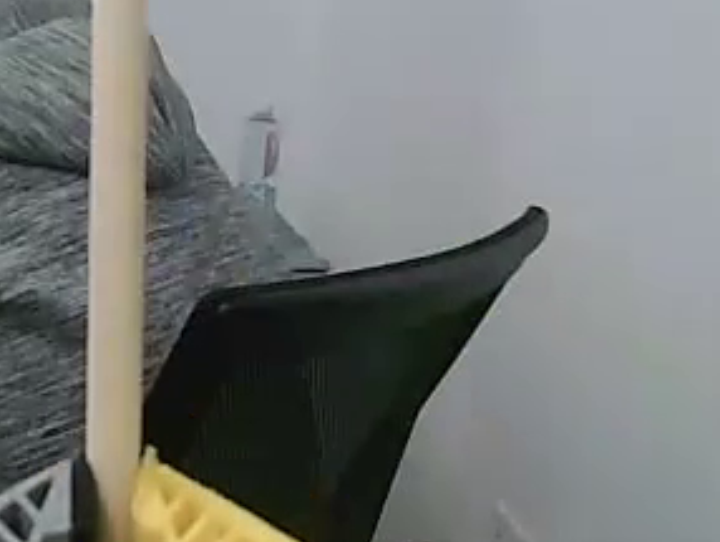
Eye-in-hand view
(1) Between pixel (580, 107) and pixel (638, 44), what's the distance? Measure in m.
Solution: 0.13 metres
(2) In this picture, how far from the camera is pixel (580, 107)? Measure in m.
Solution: 1.58 metres
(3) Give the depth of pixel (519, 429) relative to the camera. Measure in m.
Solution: 1.74 metres
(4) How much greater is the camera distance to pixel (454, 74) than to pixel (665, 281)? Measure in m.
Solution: 0.39 metres
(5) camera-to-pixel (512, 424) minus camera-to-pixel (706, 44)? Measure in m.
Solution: 0.39 metres
